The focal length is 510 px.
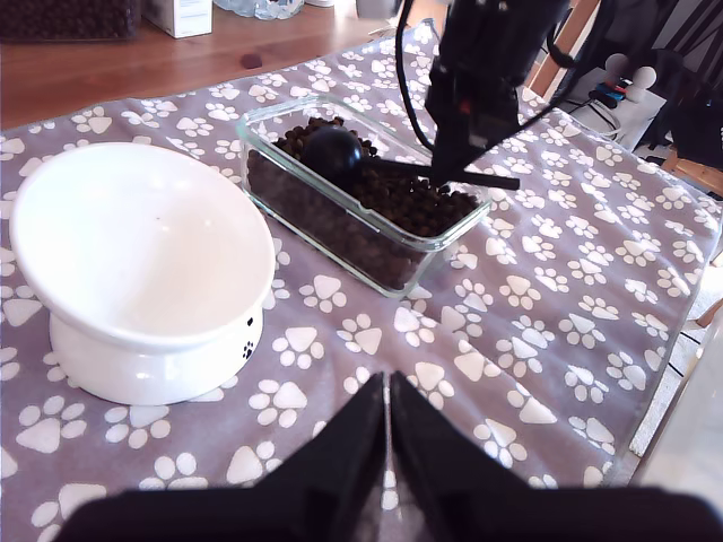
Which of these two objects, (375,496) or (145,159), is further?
(145,159)

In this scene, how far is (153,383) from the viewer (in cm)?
26.8

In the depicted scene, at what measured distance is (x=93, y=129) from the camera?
44.0cm

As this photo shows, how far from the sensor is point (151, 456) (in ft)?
0.861

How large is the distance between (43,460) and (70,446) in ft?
0.041

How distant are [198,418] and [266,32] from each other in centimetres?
56.1

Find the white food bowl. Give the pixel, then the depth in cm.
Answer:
(130, 254), 29.4 cm

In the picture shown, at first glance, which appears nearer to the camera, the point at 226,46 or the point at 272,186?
the point at 272,186

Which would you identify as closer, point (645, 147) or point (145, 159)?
point (145, 159)

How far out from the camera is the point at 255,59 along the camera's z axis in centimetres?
61.4

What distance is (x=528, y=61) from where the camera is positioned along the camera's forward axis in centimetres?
30.5

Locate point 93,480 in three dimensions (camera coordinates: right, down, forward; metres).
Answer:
(-0.134, 0.098, 0.248)

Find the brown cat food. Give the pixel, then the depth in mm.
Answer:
(412,202), 406 mm

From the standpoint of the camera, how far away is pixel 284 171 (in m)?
0.369

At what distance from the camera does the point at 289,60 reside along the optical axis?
0.633 meters

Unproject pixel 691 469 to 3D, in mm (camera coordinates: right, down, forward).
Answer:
(211, 126, 335)

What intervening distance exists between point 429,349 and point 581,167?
37.3cm

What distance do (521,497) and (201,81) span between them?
57.7cm

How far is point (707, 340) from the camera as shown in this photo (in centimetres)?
43.4
